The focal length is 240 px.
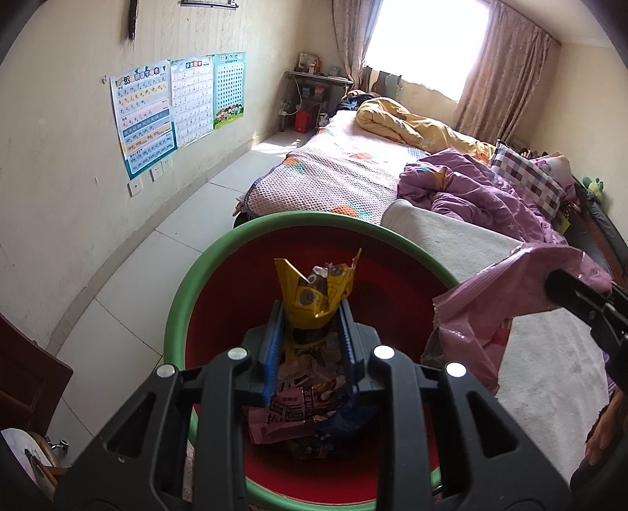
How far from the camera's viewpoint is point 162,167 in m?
1.196

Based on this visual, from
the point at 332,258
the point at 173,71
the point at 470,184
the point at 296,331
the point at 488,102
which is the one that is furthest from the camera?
the point at 488,102

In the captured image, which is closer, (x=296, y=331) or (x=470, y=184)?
(x=296, y=331)

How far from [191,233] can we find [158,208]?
301mm

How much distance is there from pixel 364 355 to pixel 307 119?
9.201ft

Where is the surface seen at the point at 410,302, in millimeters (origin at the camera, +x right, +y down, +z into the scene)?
(97, 56, 221)

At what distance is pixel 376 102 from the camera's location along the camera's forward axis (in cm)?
159.1

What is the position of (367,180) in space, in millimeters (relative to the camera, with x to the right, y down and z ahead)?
(249, -298, 1059)

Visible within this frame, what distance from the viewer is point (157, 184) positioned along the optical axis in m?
1.211

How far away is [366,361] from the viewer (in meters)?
0.072

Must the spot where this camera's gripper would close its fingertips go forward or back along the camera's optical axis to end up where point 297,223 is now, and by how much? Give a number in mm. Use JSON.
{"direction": "forward", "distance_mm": 74}

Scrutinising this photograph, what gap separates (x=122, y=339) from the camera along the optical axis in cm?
79.3

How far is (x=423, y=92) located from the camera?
2110 millimetres

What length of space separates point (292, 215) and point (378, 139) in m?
1.555

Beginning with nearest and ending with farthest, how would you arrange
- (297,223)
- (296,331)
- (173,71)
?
1. (296,331)
2. (297,223)
3. (173,71)

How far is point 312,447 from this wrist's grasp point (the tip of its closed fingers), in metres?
0.194

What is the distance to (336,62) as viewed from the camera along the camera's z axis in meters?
2.174

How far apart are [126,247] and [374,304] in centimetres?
142.3

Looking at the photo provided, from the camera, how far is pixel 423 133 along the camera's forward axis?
1.534m

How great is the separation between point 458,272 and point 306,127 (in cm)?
266.4

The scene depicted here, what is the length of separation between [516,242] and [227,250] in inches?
20.09

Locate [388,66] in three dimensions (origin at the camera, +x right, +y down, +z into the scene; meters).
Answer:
(0.838, -1.988, 2.034)

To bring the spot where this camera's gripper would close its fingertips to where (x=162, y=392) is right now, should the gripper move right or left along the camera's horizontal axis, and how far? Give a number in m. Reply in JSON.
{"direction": "left", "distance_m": 0.045}

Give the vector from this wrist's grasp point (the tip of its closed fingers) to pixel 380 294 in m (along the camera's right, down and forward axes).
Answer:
(0.071, 0.016, 0.112)

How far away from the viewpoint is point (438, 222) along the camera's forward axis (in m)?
0.341

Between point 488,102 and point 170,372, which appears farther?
point 488,102

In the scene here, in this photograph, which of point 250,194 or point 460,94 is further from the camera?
point 460,94
